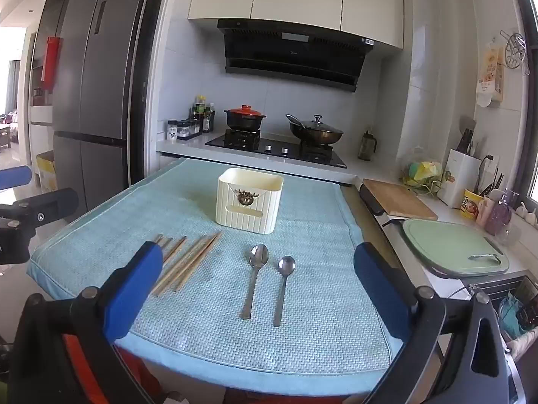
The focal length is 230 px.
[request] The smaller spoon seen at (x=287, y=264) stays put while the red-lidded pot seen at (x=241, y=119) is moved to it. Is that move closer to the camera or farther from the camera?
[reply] Closer.
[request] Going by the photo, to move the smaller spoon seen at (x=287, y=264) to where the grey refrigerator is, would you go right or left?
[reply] Left.
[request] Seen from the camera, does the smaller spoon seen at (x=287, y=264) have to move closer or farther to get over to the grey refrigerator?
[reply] Farther.
